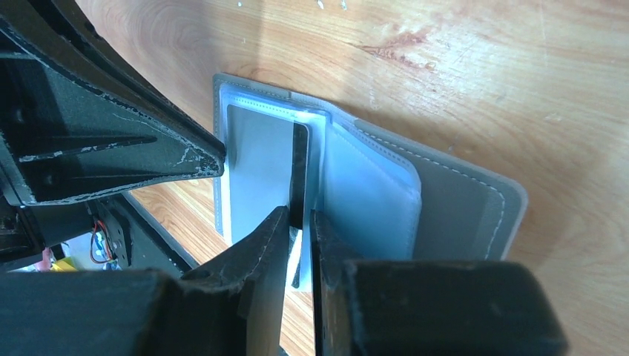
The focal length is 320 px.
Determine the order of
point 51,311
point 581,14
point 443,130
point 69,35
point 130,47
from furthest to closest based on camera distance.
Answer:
point 130,47 > point 69,35 > point 443,130 > point 581,14 > point 51,311

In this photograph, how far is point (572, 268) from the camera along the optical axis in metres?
0.094

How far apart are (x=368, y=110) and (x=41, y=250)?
1.367 ft

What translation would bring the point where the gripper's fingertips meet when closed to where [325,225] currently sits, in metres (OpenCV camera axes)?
(0.011, 0.000, -0.031)

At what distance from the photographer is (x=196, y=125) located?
0.159 m

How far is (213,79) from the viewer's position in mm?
179

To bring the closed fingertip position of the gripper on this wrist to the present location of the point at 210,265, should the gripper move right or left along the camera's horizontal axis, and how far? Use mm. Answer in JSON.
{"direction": "left", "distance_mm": 20}

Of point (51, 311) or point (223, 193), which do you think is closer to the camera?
point (51, 311)

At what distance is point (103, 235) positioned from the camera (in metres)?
0.405

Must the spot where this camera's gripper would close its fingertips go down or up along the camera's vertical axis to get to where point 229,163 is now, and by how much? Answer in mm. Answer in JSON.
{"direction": "up", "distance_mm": 25}

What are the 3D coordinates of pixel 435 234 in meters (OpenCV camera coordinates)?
(0.046, 0.022, 0.117)

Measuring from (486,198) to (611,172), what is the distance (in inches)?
1.21

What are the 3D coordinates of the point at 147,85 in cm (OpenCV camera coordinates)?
(-7.7, -4.2, 14.8)

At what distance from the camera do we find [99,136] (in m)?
0.138

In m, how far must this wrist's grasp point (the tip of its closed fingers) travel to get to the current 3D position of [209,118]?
0.089

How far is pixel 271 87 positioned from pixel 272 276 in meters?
0.090

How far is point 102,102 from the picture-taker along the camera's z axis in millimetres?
130

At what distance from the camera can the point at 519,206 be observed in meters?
0.097

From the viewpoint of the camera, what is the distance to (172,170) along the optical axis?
156 millimetres

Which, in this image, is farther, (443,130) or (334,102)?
(334,102)

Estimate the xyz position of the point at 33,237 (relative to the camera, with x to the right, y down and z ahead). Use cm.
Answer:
(-31.0, 6.9, 35.2)

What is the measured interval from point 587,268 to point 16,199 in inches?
8.28

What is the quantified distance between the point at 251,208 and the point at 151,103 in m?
0.071

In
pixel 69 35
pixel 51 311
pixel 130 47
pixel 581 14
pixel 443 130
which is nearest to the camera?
pixel 51 311

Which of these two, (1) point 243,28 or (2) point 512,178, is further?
(1) point 243,28

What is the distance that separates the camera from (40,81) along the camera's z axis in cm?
11.9

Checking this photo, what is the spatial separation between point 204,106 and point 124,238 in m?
0.249
